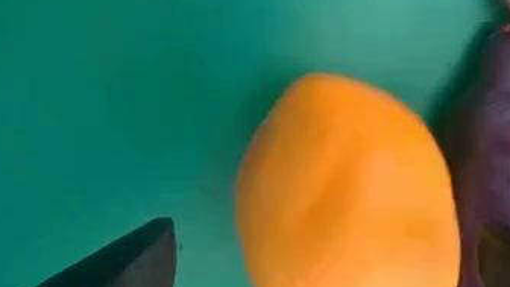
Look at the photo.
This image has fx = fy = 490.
A tray lid slides in from the camera's right side. Which is hidden first: the orange round fruit near x=349, y=217 or the dark purple eggplant near x=494, y=187? Format: JSON

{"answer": "the dark purple eggplant"}

To protect a centred gripper from the dark purple eggplant near x=494, y=187, on which side should a bumper pad go, right or left? Format: JSON

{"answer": "right"}

Does the orange round fruit near x=349, y=217 fall inside the left half of the frame? Format: JSON

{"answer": "no"}

